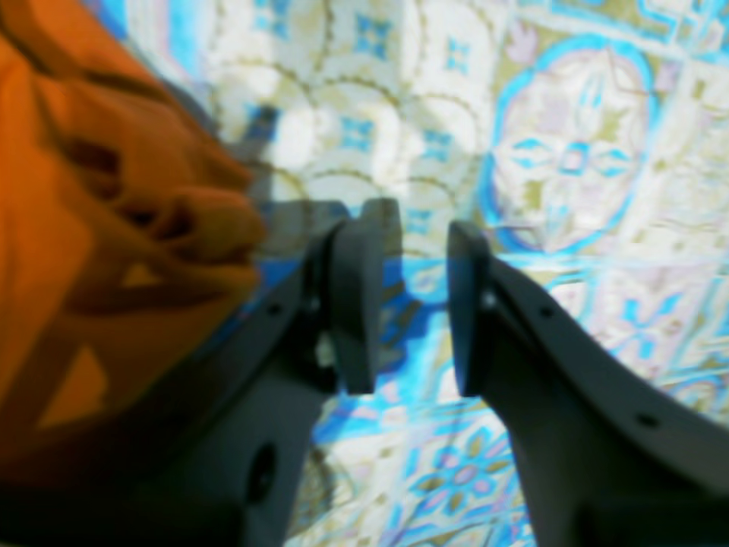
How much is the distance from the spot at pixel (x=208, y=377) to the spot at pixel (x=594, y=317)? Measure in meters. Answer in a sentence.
The 3D distance between the spot at pixel (x=208, y=377) and the spot at pixel (x=594, y=317) comes to 0.200 m.
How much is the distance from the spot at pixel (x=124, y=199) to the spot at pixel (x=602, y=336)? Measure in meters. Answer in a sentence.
The 3D distance between the spot at pixel (x=124, y=199) and the spot at pixel (x=602, y=336) comes to 0.224 m.
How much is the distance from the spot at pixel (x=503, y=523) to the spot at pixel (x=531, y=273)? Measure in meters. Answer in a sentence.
The 3D distance between the spot at pixel (x=503, y=523) and the spot at pixel (x=531, y=273) comes to 0.189 m.
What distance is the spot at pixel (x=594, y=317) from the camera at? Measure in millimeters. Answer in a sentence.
From the lens, the spot at pixel (x=594, y=317) is about 206 mm away.
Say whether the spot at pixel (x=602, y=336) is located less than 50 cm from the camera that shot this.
Yes.
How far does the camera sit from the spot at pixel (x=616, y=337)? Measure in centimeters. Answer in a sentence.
In this image, the depth of the spot at pixel (x=616, y=337) is roughly 22.1 cm.
